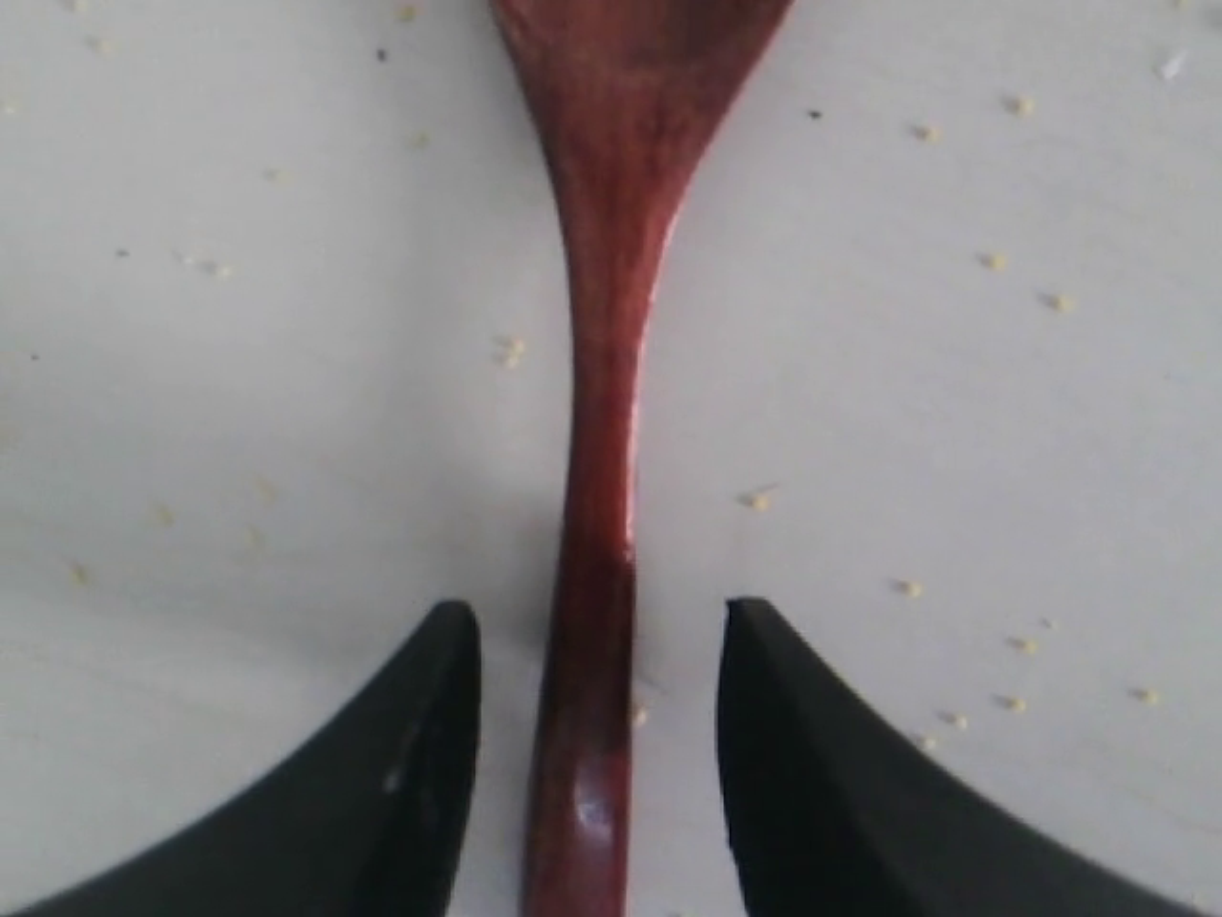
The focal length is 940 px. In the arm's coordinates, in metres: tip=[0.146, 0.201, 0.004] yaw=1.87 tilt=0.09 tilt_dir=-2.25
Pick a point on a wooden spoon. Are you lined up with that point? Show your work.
Wooden spoon: pixel (631, 81)
Where the gripper would land: (605, 651)
Gap right in the picture ≈ 0.001 m
Gap up in the picture ≈ 0.071 m
Picture right, in the arm's axes = (cos(yaw), sin(yaw)) = (cos(1.87), sin(1.87)) = (-0.295, 0.956)
Picture up, in the arm's axes = (-sin(yaw), cos(yaw)) = (-0.956, -0.295)
Move = gap right × picture right + gap up × picture up = 0.001 × (-0.295, 0.956) + 0.071 × (-0.956, -0.295) = (-0.068, -0.020) m
New position = tip + move = (0.146, 0.201) + (-0.068, -0.020) = (0.078, 0.181) m
Distance to move = √((-0.068)² + (-0.020)²) = 0.071 m
Lined up (within 0.02 m)? 0.071 ≥ 0.02, so no
